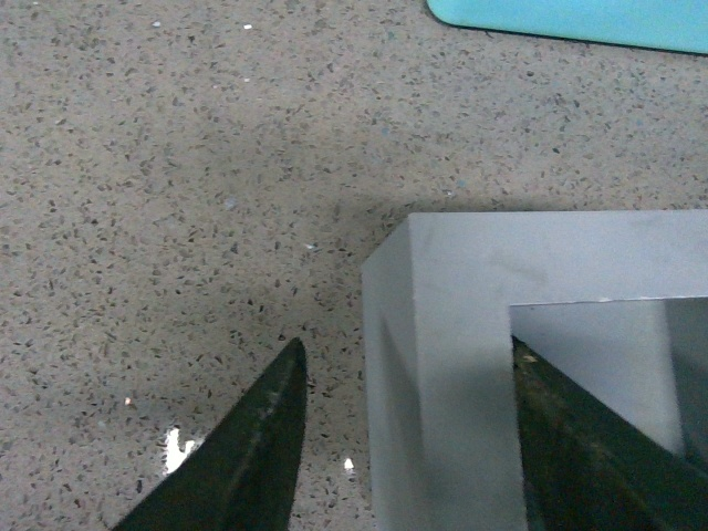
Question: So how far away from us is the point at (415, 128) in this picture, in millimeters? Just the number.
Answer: 179

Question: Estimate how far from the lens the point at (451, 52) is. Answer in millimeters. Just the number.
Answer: 187

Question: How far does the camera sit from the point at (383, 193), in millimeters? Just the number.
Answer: 173

